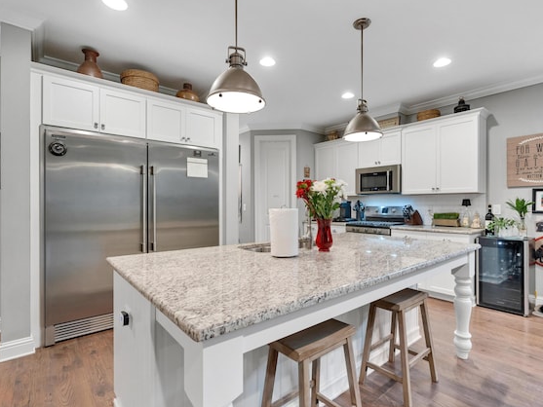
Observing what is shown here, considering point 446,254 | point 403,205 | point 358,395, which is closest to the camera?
point 358,395

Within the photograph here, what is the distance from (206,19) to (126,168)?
1.45 metres

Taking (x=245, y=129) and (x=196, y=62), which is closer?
(x=196, y=62)

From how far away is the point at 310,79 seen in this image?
11.1 ft

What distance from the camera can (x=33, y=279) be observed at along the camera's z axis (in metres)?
2.36

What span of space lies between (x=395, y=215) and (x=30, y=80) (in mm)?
4521

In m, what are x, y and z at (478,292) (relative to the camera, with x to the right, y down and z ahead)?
(2.32, 1.00, 3.27)

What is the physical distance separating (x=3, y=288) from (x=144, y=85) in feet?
6.72

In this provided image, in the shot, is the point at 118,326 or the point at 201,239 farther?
the point at 201,239

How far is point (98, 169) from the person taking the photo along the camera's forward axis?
103 inches

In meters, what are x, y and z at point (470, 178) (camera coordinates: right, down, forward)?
(2.36, -0.30, 3.46)

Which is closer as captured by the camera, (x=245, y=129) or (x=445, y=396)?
(x=445, y=396)

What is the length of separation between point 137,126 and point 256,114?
217 cm

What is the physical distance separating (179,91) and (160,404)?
10.0ft

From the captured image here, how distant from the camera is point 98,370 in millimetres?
2077

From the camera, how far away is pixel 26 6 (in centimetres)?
211

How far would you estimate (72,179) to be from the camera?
2.49m

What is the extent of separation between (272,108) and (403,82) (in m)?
1.81

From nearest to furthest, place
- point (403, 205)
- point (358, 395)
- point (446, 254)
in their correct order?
point (358, 395)
point (446, 254)
point (403, 205)

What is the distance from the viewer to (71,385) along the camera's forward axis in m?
1.92

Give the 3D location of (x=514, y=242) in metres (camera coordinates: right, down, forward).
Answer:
(2.55, 0.41, 3.05)

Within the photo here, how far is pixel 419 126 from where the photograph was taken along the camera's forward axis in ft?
12.9

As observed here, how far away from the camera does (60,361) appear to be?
2.19m
